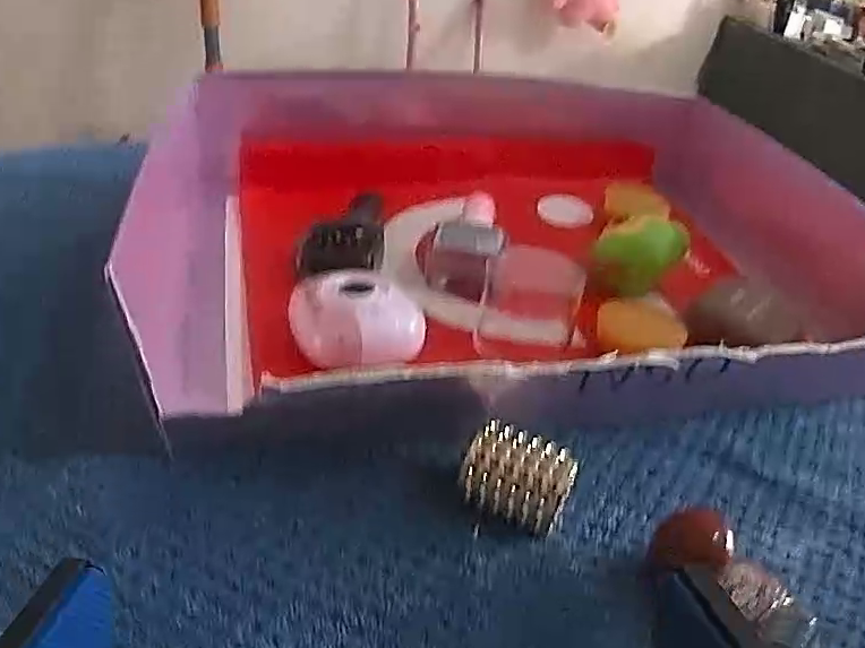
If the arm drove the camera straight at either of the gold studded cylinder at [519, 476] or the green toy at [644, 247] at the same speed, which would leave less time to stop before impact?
the gold studded cylinder
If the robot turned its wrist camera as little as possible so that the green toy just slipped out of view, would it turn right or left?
left
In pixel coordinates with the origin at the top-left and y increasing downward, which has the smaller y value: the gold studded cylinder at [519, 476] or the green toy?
the green toy
